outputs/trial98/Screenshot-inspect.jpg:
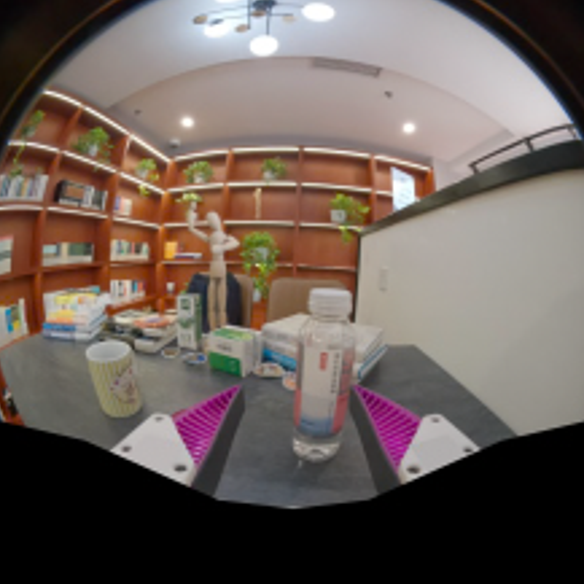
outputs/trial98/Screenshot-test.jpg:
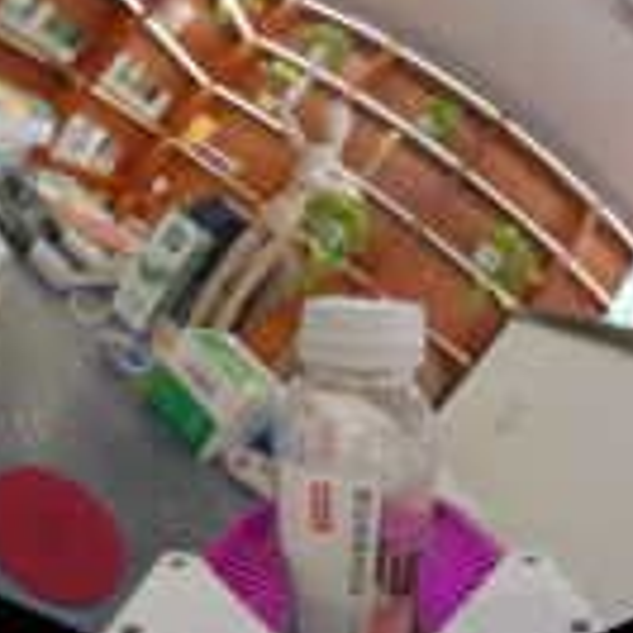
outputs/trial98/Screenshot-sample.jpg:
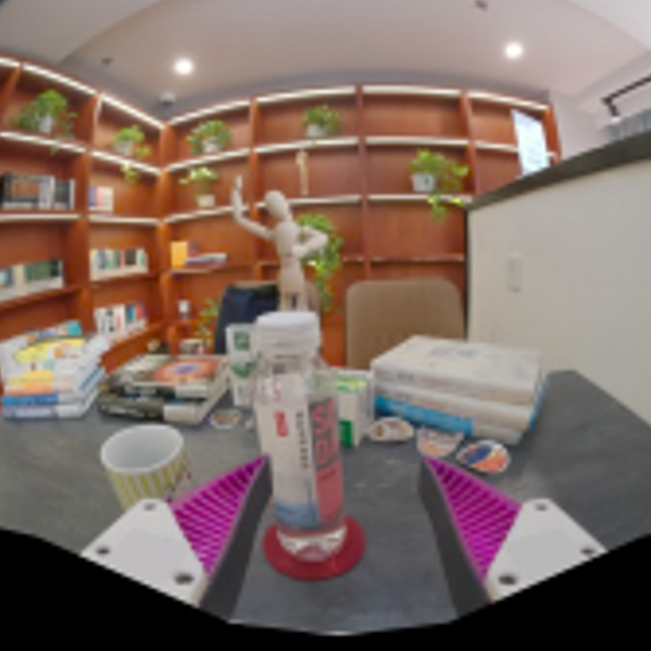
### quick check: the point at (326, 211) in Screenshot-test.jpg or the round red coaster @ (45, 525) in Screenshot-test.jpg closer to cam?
The closer one is the round red coaster @ (45, 525) in Screenshot-test.jpg.

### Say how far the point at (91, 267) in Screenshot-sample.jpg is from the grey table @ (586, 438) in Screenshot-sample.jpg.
That's roughly 2.5m.

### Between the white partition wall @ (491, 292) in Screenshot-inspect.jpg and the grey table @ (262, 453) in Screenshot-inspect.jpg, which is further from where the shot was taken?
I'd go with the white partition wall.

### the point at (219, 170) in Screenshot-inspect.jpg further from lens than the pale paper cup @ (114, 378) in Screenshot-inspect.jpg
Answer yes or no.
Yes

